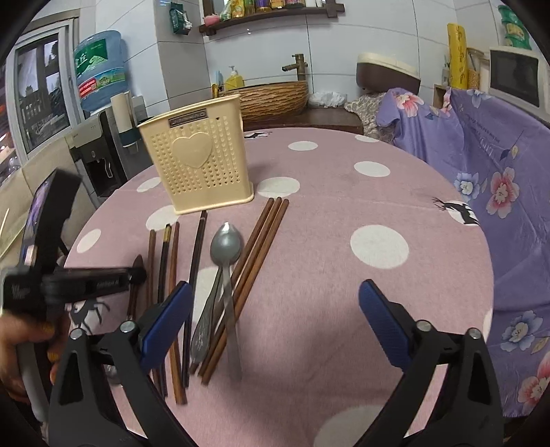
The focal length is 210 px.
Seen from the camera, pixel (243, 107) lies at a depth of 702 millimetres.
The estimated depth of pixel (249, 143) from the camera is 551 millimetres.
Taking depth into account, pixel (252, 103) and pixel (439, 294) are 772 millimetres apart.
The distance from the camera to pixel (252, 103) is 682 millimetres.
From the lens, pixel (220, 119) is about 234 millimetres away.
